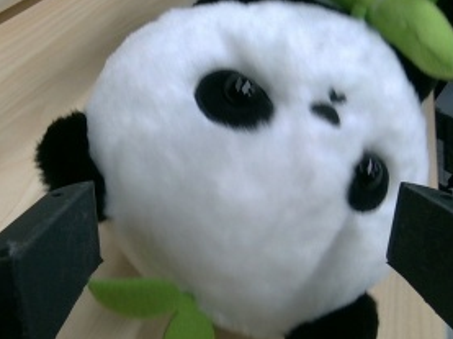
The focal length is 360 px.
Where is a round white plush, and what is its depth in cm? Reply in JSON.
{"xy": [237, 223], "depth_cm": 10.0}
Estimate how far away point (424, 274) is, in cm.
7.7
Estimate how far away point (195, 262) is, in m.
0.11
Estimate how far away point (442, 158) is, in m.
1.28
